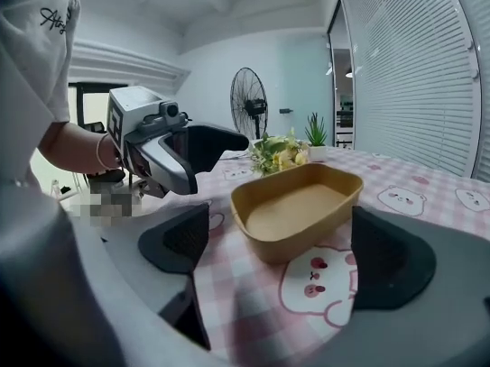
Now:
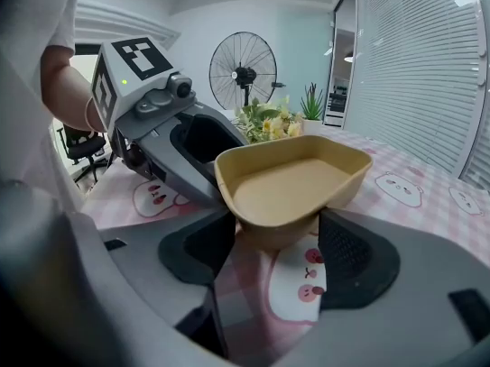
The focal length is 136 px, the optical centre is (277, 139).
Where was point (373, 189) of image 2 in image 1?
[374, 205]
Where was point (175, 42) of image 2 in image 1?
[185, 80]
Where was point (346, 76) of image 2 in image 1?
[350, 91]
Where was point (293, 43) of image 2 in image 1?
[294, 70]
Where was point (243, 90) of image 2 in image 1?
[253, 121]
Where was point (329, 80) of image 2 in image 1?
[334, 99]
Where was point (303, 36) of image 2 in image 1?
[303, 61]
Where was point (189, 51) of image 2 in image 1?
[200, 88]
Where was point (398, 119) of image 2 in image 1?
[405, 127]
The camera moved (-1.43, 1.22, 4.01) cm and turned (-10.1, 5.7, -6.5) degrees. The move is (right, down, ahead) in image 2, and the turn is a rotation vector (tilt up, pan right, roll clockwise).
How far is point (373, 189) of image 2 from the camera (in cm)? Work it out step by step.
Same point in image 1: (374, 205)
Lens distortion: too large to triangulate
Depth ~ 16.6 cm
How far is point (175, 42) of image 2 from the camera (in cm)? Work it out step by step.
Same point in image 1: (185, 80)
Lens distortion: too large to triangulate
Depth ~ 191.9 cm
